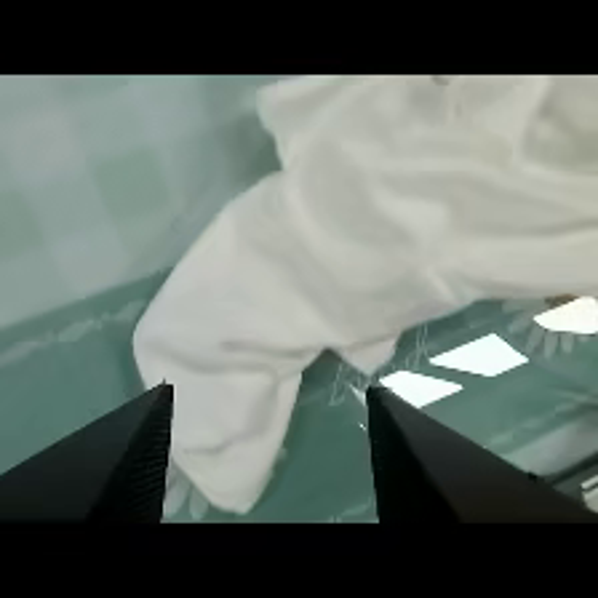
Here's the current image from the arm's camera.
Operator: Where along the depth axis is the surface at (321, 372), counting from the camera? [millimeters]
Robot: 451
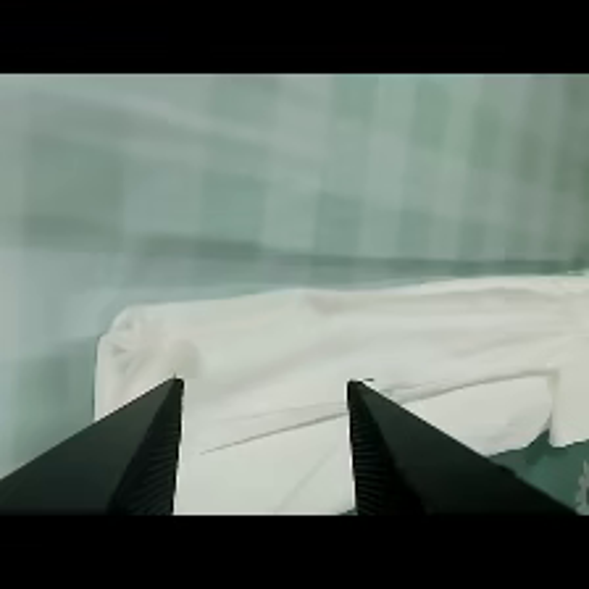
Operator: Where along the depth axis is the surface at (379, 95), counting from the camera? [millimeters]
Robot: 352
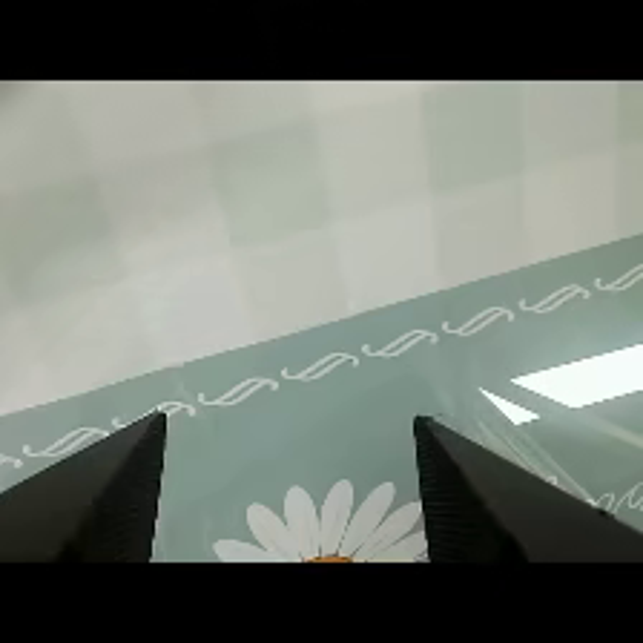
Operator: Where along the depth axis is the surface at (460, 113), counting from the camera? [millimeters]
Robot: 254
